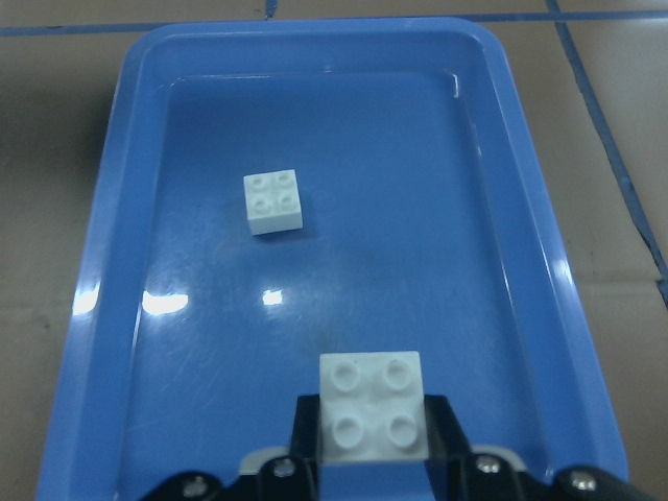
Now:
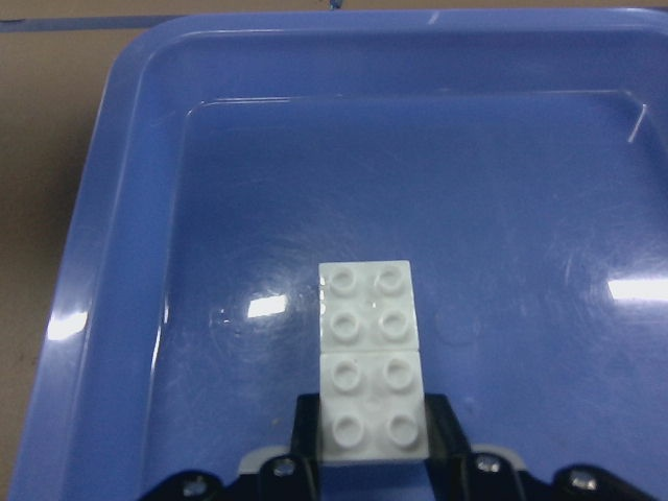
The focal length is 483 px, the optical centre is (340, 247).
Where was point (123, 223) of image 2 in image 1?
[136, 143]
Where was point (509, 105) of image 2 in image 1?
[373, 79]
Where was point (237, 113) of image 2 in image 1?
[202, 85]
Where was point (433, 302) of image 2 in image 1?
[312, 188]
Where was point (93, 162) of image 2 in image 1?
[118, 110]
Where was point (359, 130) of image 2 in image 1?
[278, 95]
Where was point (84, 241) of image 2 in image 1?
[115, 150]
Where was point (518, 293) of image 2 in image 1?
[361, 184]
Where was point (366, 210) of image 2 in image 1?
[278, 140]
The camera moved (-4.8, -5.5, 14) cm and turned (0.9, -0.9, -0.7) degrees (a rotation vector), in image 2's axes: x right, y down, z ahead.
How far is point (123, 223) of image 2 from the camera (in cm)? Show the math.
Same point in image 1: (136, 143)
Lens distortion: small
Corrected for the turn = (136, 143) rotated by (-0.9, 0.9, 0.7) degrees = (147, 149)
Parallax in y = 149 - 223 = -74 px
Pixels from centre = 149 - 247 = -98 px
Depth = (focal length × move down - pixels from centre × move ahead) / parallax = (483 × (-5.5) - (-98) × 14) / (-74) = (-2656.5 - (-1372)) / (-74) = -1284.5 / (-74) = 17.4 cm
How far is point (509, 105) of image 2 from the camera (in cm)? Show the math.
Same point in image 1: (373, 79)
Lens distortion: small
Corrected for the turn = (373, 79) rotated by (-0.9, 0.9, 0.7) degrees = (382, 88)
Parallax in x = 382 - 509 = -127 px
Pixels from centre = 382 - 340 = 42 px
Depth = (focal length × move right - pixels from centre × move ahead) / parallax = (483 × (-4.8) - 42 × 14) / (-127) = (-2318.4 - 588) / (-127) = -2906.4 / (-127) = 22.9 cm
